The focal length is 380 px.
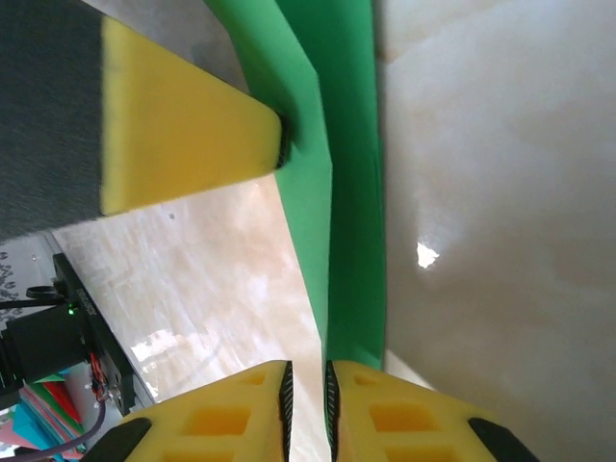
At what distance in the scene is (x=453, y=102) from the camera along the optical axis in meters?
0.074

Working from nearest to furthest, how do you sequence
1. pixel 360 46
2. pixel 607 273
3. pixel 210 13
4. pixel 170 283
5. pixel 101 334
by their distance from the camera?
pixel 607 273 → pixel 360 46 → pixel 210 13 → pixel 170 283 → pixel 101 334

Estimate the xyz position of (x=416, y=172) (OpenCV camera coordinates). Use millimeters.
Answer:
(24, -14, 83)

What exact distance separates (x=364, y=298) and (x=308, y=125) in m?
0.046

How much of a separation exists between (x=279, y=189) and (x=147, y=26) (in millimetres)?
104

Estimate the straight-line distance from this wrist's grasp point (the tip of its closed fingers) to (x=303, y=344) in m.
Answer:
0.036

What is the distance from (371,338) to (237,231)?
0.067 metres

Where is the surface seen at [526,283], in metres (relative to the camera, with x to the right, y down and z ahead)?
(0.042, 0.009, 0.072)

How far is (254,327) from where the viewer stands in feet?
0.495

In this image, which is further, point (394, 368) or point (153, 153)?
point (394, 368)

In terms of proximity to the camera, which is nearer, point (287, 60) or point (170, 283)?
point (287, 60)

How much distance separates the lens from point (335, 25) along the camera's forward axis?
8.6 cm

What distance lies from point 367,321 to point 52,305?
404mm

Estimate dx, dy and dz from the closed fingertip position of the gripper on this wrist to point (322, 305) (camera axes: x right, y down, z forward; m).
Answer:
(0.004, -0.015, 0.016)

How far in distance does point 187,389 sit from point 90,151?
19.6 centimetres

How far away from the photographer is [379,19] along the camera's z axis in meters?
0.081

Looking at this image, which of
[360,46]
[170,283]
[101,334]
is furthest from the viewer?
[101,334]

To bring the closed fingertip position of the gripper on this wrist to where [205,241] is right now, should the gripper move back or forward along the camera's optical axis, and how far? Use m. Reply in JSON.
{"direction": "forward", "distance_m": 0.070}

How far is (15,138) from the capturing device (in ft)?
0.224

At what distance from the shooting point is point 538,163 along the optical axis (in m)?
0.065

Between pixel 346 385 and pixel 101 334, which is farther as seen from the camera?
pixel 101 334

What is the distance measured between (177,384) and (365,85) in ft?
0.733

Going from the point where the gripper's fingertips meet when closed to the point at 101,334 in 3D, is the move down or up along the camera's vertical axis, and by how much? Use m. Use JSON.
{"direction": "down", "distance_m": 0.056}

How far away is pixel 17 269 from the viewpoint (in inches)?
24.23

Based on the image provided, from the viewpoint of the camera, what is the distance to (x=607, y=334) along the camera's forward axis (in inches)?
2.53

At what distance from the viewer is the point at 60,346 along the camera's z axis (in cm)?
34.7

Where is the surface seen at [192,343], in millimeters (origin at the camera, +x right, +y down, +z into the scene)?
(-62, 58, 202)
